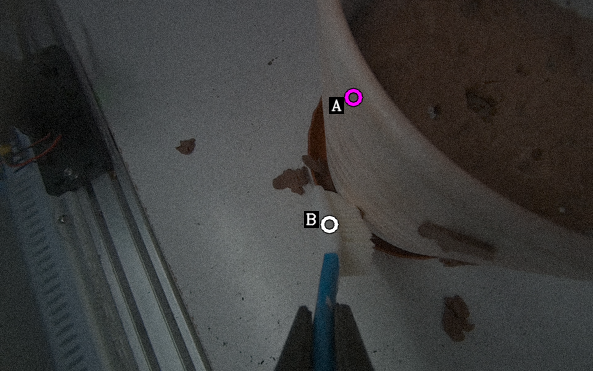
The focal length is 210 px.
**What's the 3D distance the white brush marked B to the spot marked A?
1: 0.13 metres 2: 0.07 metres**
2

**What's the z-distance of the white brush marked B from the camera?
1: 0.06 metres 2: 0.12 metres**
2

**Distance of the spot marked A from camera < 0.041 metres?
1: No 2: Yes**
1

